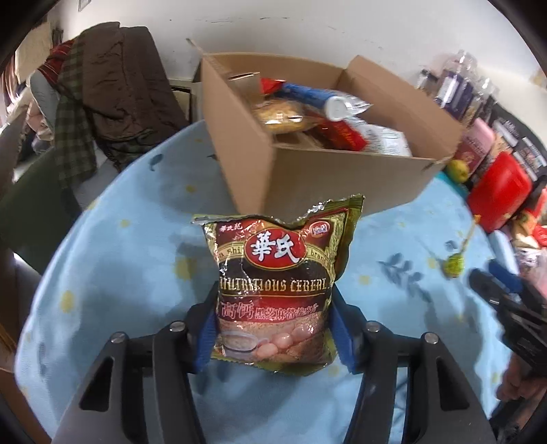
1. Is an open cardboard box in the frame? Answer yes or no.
Yes.
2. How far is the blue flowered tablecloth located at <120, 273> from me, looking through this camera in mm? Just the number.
107
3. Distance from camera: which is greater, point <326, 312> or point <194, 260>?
point <194, 260>
